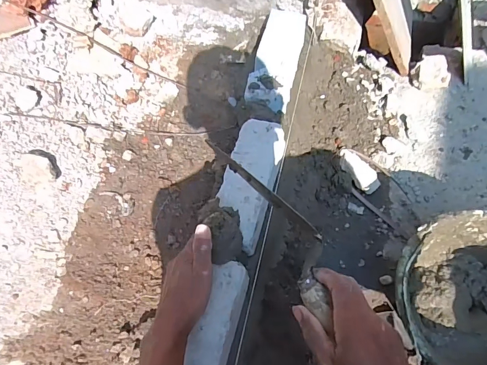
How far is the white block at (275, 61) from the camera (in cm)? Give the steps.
Opposite edges: (296, 12), (272, 110)
True size ≈ 20.9 cm
Size in the image = sqrt((296 - 272)^2 + (110 - 12)^2) = 101 px
Focal length ≈ 360 px
Depth = focal length * true size / size in the image = 360 * 20.9 / 101 = 74.5 cm
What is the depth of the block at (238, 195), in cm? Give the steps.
Opposite edges: (281, 125), (243, 250)
True size ≈ 22.4 cm
Size in the image = sqrt((281 - 243)^2 + (250 - 125)^2) = 131 px
Depth = focal length * true size / size in the image = 360 * 22.4 / 131 = 61.6 cm
